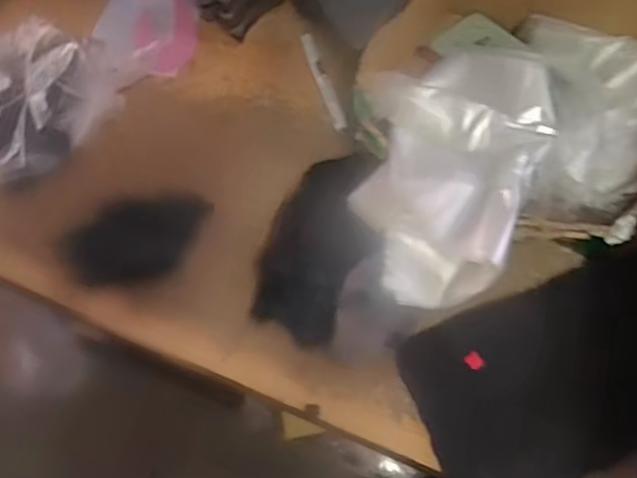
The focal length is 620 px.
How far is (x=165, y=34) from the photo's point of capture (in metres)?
0.80

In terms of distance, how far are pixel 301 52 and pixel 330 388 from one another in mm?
425

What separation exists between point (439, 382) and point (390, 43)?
1.141ft

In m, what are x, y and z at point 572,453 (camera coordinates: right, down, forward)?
(0.211, 0.178, 0.510)

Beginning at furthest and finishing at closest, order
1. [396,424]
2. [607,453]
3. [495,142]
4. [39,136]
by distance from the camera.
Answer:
[39,136]
[495,142]
[396,424]
[607,453]

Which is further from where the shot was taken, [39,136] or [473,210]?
[39,136]

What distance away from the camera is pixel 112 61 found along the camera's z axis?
0.74 metres

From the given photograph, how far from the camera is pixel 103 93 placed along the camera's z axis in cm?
72.9

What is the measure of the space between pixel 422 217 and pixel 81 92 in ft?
1.36

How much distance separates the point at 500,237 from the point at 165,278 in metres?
0.34

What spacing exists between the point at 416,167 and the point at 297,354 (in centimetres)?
21.1

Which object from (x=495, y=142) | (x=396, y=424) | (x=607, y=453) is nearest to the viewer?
(x=607, y=453)

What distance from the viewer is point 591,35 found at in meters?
0.68

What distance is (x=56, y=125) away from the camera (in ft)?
2.23

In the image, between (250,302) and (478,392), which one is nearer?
(478,392)

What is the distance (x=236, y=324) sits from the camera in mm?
611

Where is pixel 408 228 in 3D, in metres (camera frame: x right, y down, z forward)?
(0.085, -0.009, 0.578)

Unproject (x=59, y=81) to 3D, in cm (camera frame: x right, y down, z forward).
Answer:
(-28.4, -17.3, 67.4)

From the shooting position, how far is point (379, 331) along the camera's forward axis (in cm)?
57.0

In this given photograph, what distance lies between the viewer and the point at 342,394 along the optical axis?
565 millimetres

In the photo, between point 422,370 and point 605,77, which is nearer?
point 422,370

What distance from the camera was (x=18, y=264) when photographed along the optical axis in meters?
0.68

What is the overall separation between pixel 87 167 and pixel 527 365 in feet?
1.66
